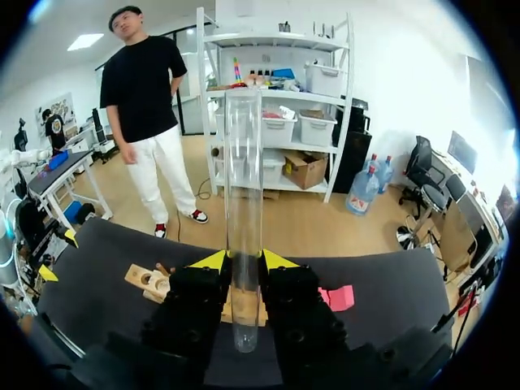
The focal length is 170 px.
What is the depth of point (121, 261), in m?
0.31
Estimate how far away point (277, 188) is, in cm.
159.8
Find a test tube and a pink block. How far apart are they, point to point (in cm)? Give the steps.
Test tube: pixel (242, 136), depth ≈ 8.6 cm
Pink block: pixel (342, 296), depth ≈ 23.1 cm
Gap in the image plane ≈ 27.8 cm
Depth gap = 23.1 - 8.6 = 14.5 cm
Total distance = √(gap in the image plane² + depth gap²) = √(27.8² + 14.5²) = 31.4 cm
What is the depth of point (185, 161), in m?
2.37
